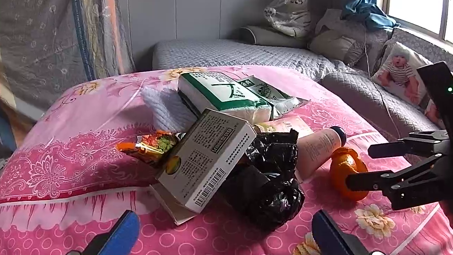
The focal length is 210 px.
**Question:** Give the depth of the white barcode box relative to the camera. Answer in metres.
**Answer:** Approx. 0.195 m

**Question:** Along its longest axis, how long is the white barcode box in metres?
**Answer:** Approx. 0.095 m

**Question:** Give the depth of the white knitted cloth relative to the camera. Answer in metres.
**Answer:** Approx. 0.303 m

